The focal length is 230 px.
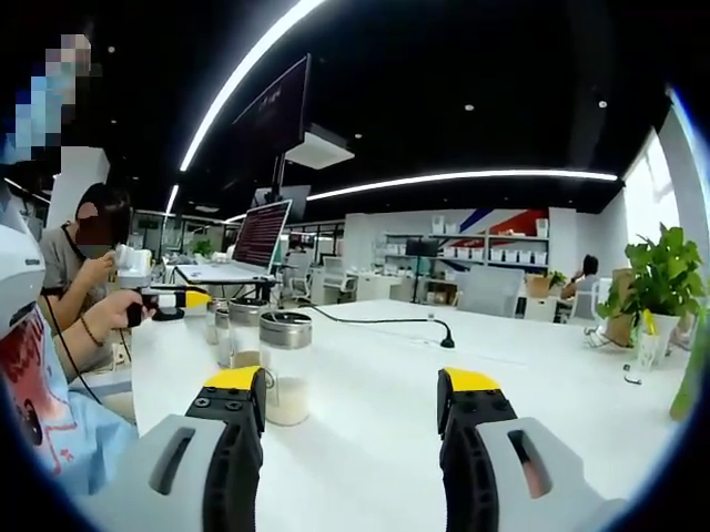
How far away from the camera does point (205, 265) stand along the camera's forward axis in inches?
29.00

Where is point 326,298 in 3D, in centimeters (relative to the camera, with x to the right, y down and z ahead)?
(-46.4, 59.3, 407.3)

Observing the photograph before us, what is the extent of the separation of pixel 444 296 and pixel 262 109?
507.8 cm

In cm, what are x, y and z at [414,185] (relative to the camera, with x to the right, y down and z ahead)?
(135.8, -176.3, 484.2)

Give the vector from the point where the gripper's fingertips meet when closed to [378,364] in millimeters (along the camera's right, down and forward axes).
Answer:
(37, 130, 279)

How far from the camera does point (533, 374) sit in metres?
0.316

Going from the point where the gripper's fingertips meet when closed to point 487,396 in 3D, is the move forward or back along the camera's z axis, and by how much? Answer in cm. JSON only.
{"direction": "back", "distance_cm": 5.5}

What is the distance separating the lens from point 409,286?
178.41 inches

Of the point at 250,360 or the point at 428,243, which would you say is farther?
the point at 428,243

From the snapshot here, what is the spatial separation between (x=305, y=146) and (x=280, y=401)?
3300 mm

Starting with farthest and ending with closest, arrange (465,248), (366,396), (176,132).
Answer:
1. (465,248)
2. (176,132)
3. (366,396)

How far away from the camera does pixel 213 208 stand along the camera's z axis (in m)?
4.574

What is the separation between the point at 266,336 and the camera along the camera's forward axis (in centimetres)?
19.9

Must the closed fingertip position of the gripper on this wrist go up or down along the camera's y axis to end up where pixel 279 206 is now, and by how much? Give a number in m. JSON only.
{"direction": "up", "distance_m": 0.246}

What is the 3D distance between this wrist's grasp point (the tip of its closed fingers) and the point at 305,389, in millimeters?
129

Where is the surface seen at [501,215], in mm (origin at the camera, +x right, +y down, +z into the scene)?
(3320, -1105, 4359)

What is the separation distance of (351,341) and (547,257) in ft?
16.173

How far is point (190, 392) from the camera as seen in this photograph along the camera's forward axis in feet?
0.680

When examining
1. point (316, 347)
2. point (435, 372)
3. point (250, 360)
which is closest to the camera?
point (250, 360)

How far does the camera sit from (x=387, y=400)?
0.910ft

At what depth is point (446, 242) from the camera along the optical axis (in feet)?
16.991

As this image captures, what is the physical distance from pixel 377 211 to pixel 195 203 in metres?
4.670

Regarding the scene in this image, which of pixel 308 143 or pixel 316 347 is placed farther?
pixel 308 143

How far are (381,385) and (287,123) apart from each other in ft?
2.200

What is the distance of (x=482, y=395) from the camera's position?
2.92 inches

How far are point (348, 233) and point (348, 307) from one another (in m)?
5.072

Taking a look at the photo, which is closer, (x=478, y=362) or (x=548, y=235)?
(x=478, y=362)
